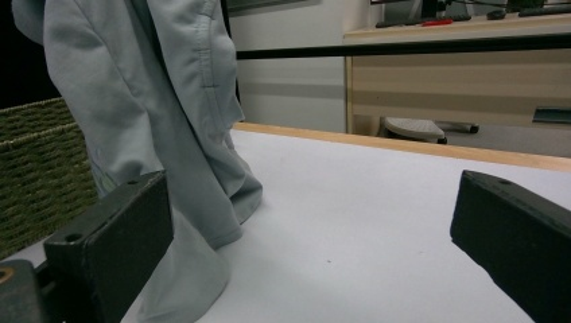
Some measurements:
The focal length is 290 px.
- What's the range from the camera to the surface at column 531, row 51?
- 114.6 centimetres
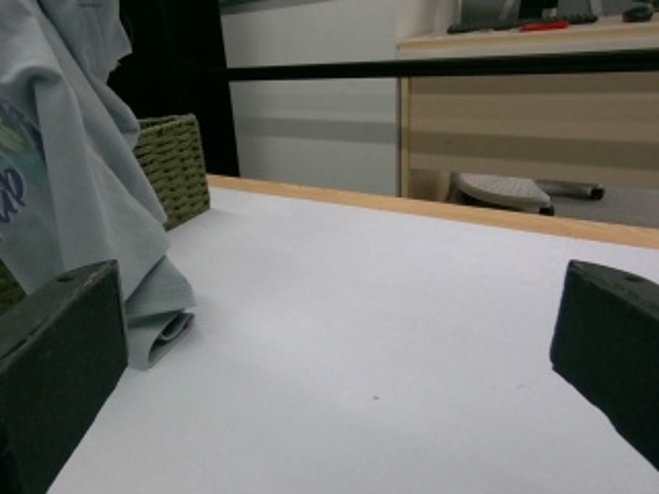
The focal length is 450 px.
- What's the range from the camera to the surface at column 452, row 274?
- 39.0 centimetres
